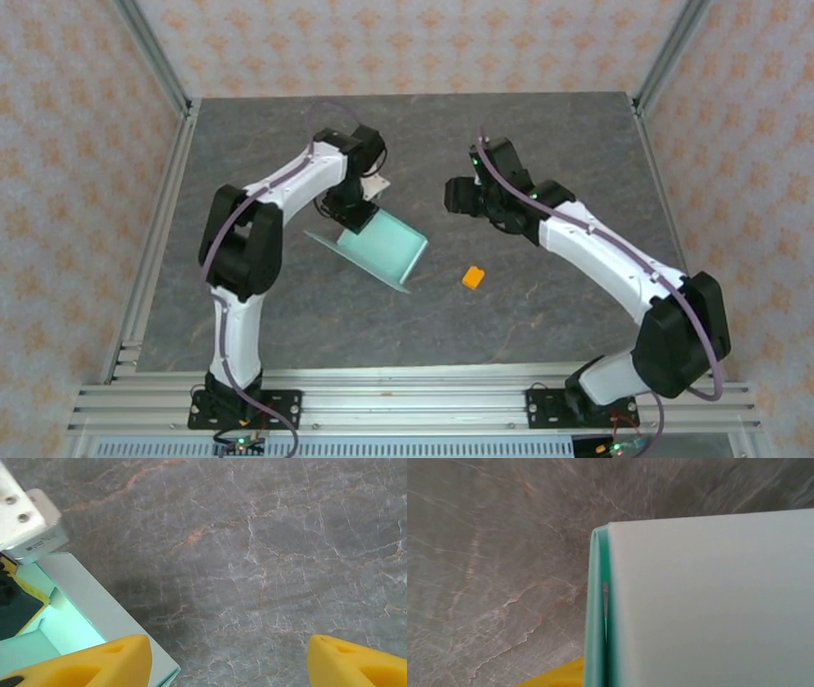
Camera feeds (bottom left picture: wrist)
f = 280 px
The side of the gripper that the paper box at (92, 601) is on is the left.
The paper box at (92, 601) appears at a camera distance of 219 mm.
